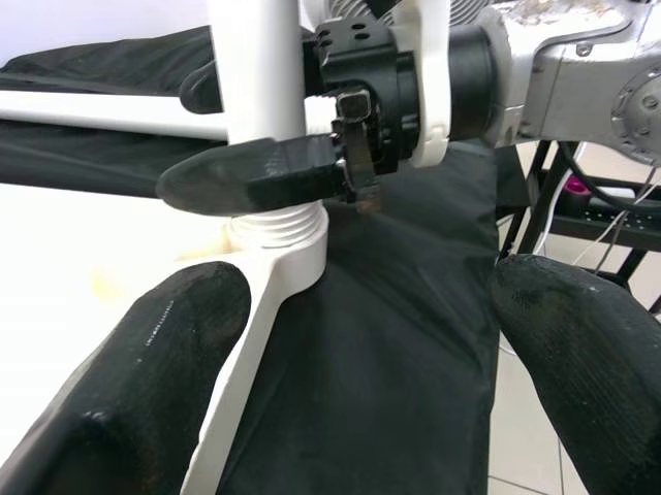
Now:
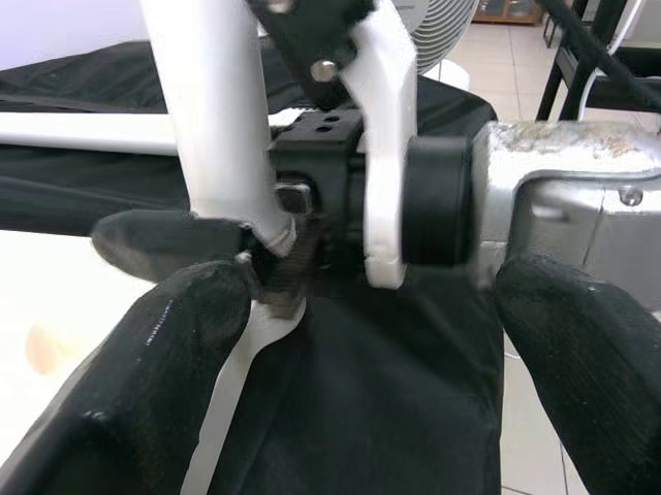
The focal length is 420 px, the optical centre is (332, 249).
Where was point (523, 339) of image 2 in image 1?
on the gripper
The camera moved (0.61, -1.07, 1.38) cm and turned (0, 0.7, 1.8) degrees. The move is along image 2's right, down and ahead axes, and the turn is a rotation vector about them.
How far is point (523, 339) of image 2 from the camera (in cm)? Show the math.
Same point in image 1: it moves with the camera, so can't triangulate
Depth by eye ≈ 8.6 cm
